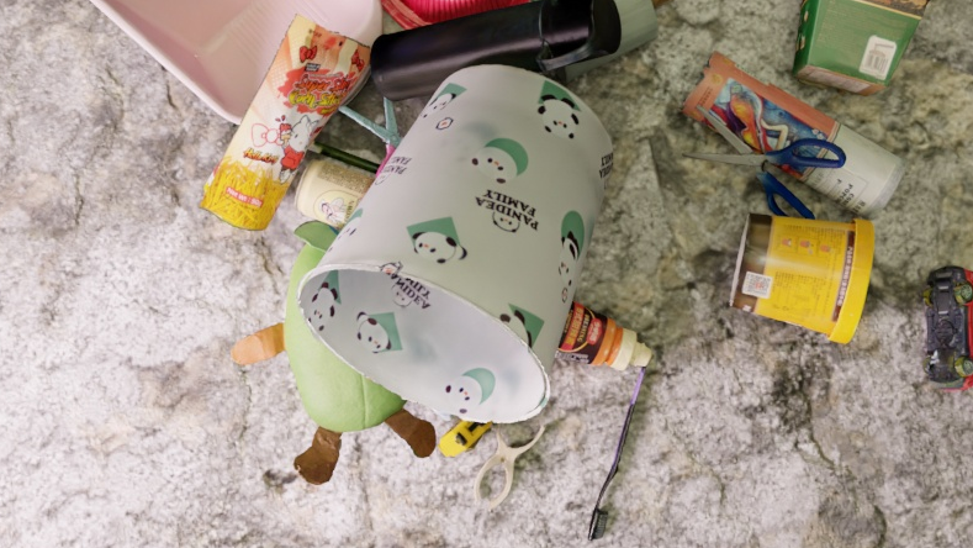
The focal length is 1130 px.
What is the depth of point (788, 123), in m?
1.073
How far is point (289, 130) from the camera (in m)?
1.052
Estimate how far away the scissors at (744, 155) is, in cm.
109.3
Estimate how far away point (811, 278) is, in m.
1.022
